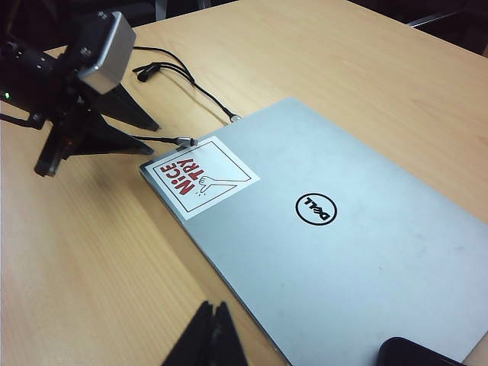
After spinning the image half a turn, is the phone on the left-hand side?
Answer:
Yes.
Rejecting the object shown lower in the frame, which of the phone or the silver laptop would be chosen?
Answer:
The silver laptop.
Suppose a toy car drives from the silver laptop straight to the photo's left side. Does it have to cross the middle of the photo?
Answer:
Yes.
